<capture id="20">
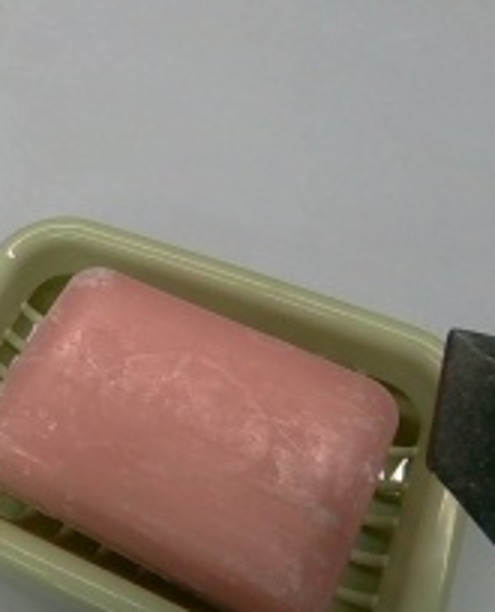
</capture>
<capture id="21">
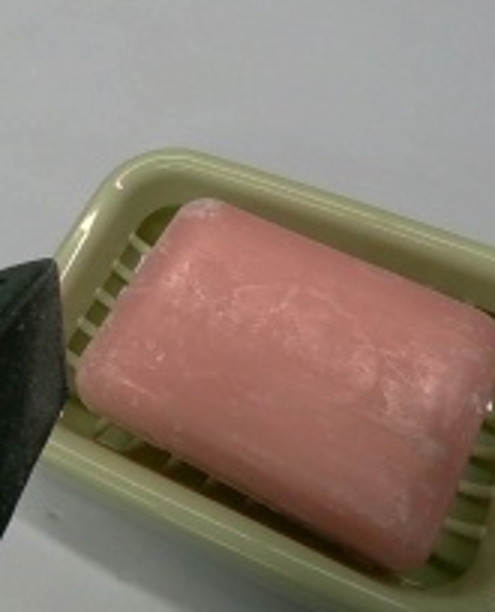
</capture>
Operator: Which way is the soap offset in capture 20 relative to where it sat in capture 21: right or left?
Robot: Left.
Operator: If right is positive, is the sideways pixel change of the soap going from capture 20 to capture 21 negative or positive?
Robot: Positive.
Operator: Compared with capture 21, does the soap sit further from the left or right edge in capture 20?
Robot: Right.
